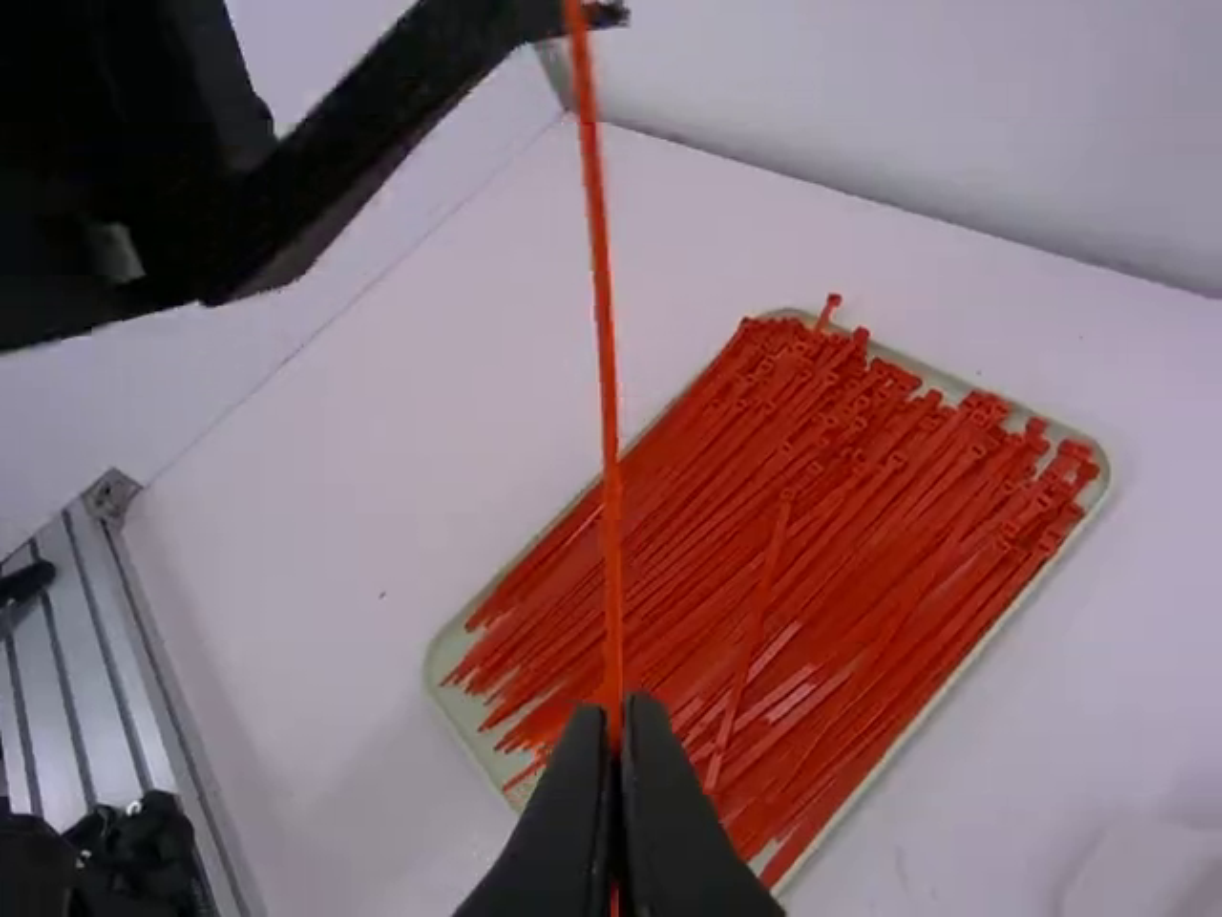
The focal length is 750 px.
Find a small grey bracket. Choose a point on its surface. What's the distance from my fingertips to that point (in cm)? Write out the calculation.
Where the fingertips would meet: at (618, 741), depth ~ 9.5 cm
Small grey bracket: at (107, 501), depth ~ 72.6 cm
Ahead = object depth - fingertip depth = 72.6 - 9.5 = 63.1 cm
Right of the fingertips ~ -49.6 cm
Down from the fingertips ~ -0.1 cm
Straight-line distance = sqrt(ahead**2 + right**2 + down**2) = sqrt(63.1**2 + (-49.6)**2 + (-0.1)**2) = 80.3 cm
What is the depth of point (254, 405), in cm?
76.1
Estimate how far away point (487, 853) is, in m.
0.423
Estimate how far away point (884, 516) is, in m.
0.438
